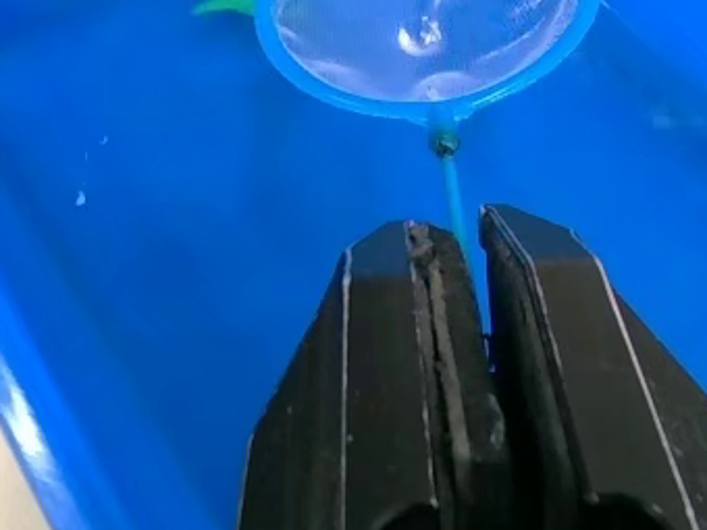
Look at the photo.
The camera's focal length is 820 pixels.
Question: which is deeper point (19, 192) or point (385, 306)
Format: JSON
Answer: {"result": "point (19, 192)"}

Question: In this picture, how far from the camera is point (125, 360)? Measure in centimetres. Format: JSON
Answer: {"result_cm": 19.5}

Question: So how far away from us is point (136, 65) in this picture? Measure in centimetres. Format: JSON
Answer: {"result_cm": 23.5}

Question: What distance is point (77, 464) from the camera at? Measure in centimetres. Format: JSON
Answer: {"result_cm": 13.6}

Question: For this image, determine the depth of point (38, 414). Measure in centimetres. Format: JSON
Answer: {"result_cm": 14.0}

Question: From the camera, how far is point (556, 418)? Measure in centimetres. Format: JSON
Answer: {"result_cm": 6.2}

